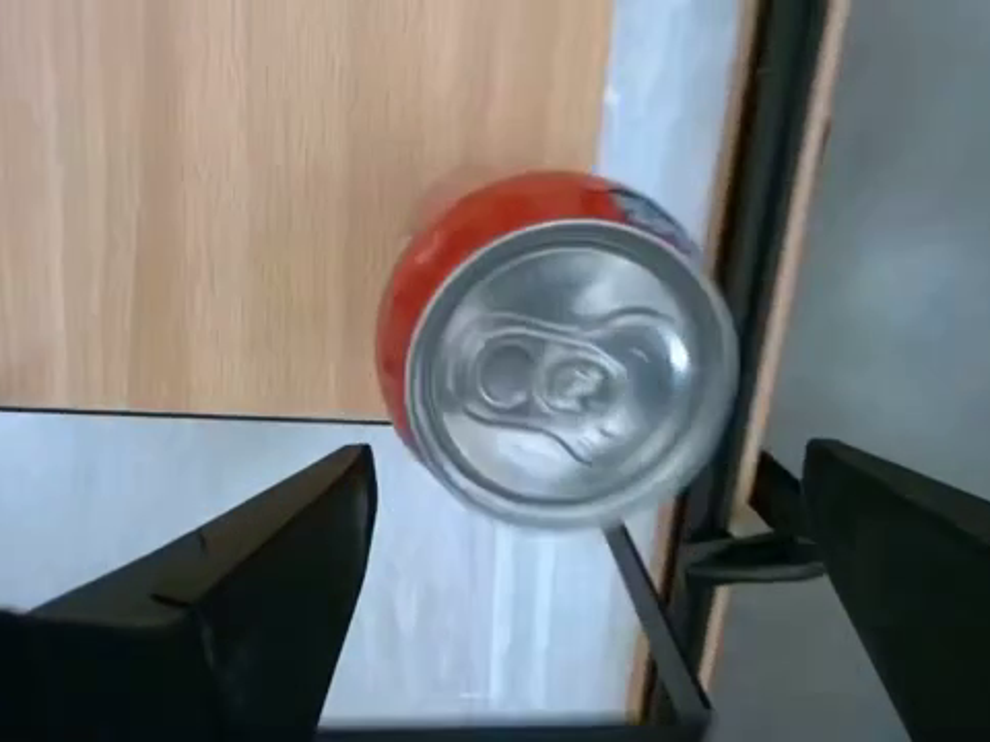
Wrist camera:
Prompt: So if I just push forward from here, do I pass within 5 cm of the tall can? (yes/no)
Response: Yes.

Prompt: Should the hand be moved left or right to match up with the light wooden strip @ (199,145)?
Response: Left.

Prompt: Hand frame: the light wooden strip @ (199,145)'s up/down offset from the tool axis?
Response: 4.8 cm up.

